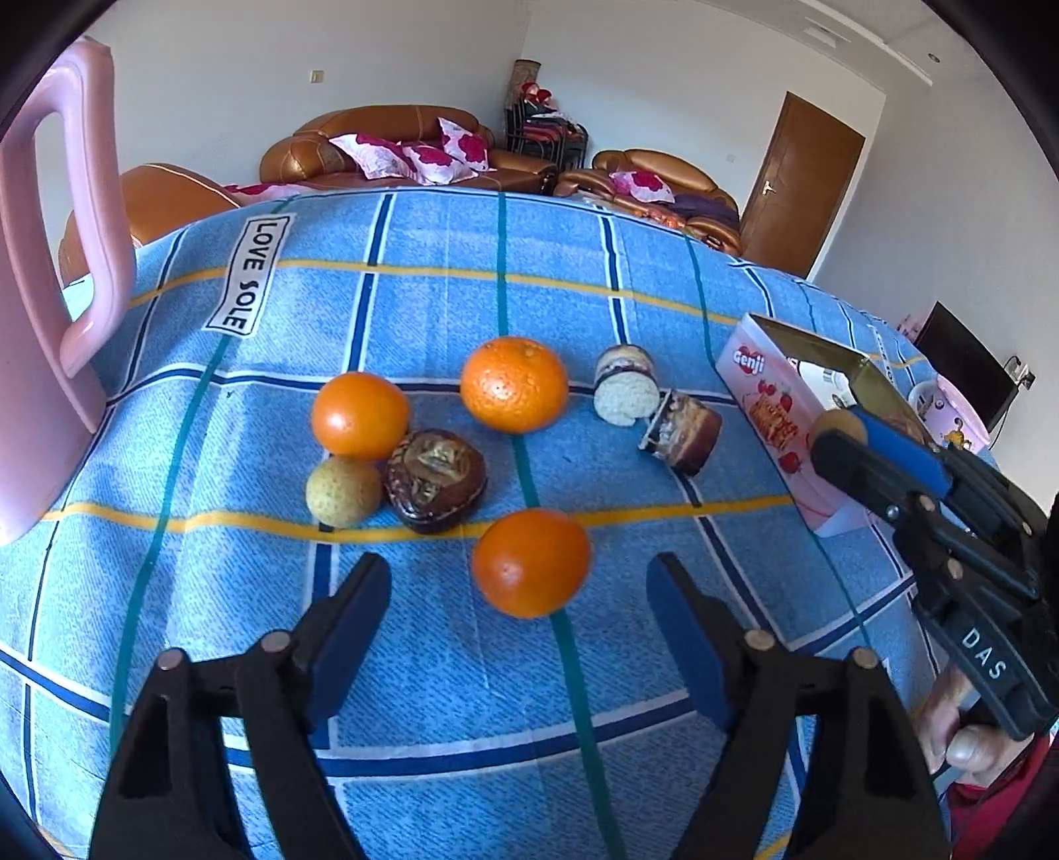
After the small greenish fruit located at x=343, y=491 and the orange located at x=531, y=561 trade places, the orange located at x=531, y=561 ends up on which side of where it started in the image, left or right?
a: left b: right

a

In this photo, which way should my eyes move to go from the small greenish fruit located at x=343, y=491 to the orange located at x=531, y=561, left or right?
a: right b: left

a

